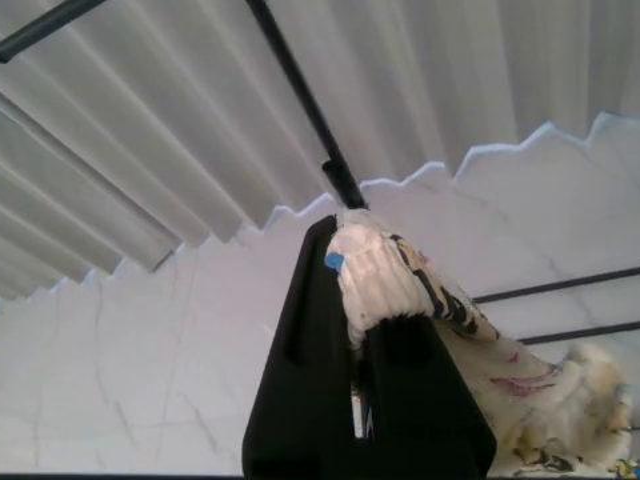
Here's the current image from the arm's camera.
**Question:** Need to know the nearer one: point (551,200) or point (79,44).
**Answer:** Point (79,44)

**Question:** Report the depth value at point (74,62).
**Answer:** 1.21 metres

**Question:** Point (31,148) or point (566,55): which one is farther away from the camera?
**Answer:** Point (31,148)

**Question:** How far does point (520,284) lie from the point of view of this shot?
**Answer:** 1.24 metres

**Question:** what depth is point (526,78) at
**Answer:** 1.30 metres

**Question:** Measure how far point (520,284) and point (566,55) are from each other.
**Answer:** 0.65 metres

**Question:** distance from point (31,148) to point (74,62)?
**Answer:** 0.43 metres

